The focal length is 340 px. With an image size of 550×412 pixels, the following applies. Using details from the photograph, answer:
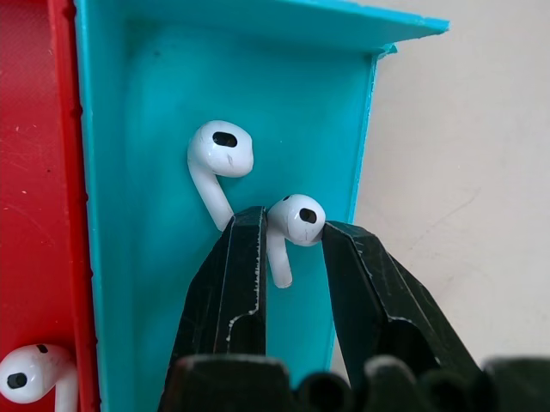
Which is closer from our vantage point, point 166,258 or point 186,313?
point 186,313

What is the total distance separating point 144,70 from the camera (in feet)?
0.277

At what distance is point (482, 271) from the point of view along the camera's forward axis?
13.4 centimetres

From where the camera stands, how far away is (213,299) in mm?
62

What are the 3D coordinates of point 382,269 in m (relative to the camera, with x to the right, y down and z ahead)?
(0.023, 0.013, 0.070)

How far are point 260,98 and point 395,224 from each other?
2.50 inches

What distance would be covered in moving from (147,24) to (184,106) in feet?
0.067

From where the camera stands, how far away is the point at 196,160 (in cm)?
8.9

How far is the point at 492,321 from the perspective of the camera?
0.465ft

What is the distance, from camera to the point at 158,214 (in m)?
0.096

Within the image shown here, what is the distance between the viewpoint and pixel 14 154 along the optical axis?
0.084 metres

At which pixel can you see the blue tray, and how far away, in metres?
(138, 129), 0.088 metres

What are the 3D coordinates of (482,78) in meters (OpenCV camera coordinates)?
(0.069, -0.042, 0.111)

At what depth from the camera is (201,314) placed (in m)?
0.060

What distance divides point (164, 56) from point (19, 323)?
3.30 inches

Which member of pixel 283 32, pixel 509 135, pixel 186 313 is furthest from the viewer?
pixel 509 135

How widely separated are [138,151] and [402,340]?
76 mm

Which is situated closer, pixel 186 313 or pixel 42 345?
pixel 186 313
